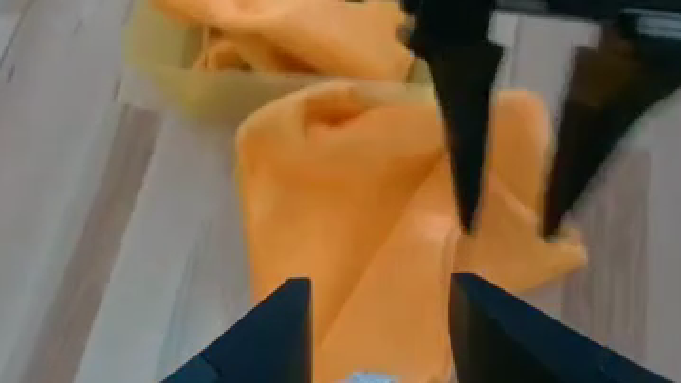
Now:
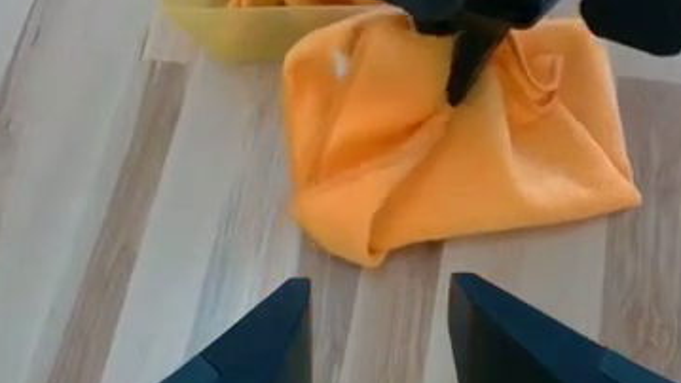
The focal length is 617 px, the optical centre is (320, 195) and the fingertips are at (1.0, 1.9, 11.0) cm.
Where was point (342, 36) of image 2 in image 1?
[300, 105]
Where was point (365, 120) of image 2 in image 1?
[320, 185]
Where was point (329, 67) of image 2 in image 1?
[283, 136]
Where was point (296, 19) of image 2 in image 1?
[259, 84]
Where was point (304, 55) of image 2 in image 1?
[259, 124]
